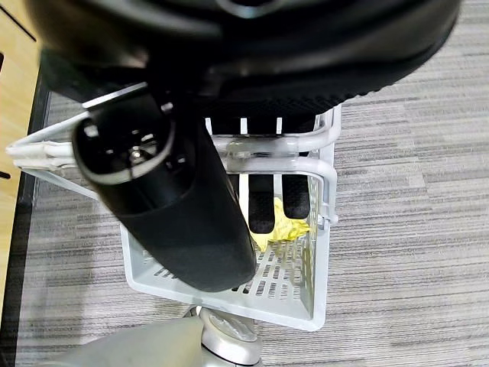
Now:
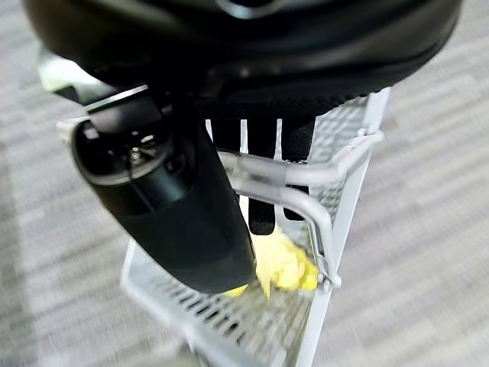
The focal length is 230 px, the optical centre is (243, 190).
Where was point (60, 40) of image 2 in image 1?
on the gripper
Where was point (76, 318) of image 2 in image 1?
hidden
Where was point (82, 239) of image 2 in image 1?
hidden
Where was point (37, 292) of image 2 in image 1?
hidden
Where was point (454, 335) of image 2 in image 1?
out of view
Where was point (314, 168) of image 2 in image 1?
moved
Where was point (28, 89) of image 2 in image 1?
hidden
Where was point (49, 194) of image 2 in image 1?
hidden
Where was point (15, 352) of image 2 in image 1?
[74, 240]
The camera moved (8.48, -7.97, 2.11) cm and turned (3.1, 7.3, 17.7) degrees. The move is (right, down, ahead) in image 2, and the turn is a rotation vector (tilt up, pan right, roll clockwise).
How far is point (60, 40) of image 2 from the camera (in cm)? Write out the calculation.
Match in image 1: it moves with the camera, so can't triangulate
Estimated depth: about 4.4 cm
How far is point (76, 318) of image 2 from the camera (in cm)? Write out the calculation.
Match in image 1: hidden, so can't triangulate
Estimated depth: about 57.2 cm
